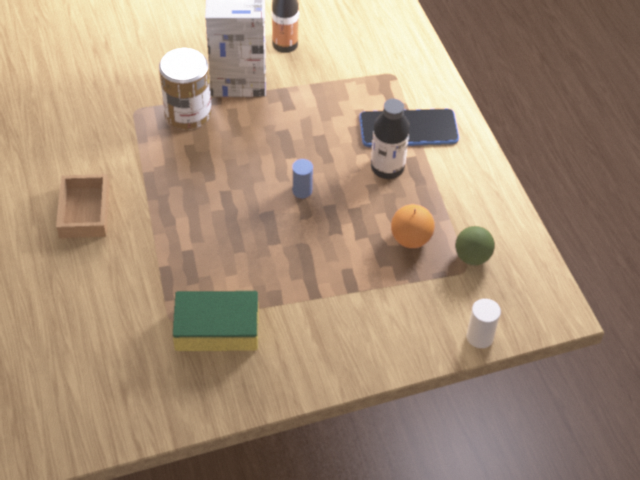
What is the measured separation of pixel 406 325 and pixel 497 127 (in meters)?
1.169

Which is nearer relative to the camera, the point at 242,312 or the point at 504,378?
the point at 242,312

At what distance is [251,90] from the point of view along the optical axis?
6.109ft

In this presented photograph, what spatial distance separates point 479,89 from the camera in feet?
9.030

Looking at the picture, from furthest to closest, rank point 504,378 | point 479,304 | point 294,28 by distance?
point 504,378 → point 294,28 → point 479,304

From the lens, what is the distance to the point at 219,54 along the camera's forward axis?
5.903ft

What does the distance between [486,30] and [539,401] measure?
104.9 centimetres

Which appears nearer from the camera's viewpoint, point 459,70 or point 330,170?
point 330,170

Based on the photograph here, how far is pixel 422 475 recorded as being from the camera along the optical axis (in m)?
2.135

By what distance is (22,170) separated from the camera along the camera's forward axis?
1768 millimetres

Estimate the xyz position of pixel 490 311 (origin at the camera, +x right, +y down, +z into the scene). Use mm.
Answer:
(227, 95, 1549)

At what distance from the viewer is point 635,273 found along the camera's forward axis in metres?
2.430

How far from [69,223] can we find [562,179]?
1286 millimetres

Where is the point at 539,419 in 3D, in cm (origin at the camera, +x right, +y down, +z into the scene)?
(41.7, 34.1, 221.2)

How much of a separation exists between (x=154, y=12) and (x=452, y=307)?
766 mm

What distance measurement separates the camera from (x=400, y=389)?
1550 millimetres

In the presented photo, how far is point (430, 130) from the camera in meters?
1.826
